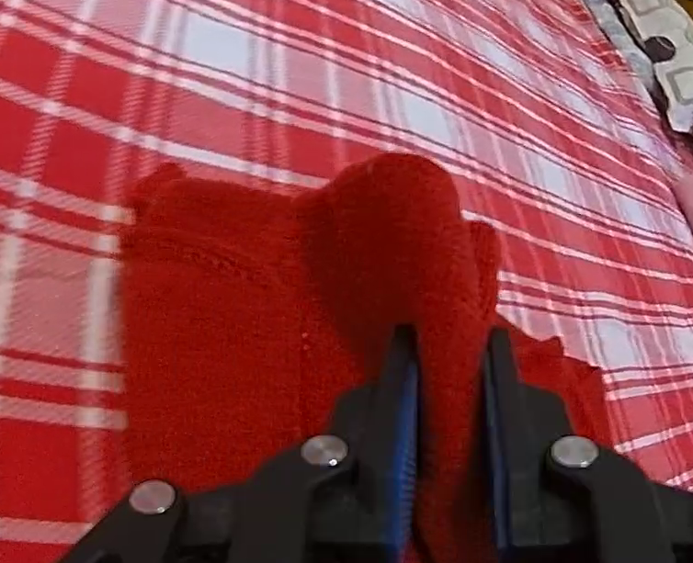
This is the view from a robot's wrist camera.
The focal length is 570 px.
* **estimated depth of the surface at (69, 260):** 7.6 inches
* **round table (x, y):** No round table visible
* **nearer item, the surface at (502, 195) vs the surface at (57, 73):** The surface at (57, 73)
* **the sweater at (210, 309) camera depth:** 6.3 inches
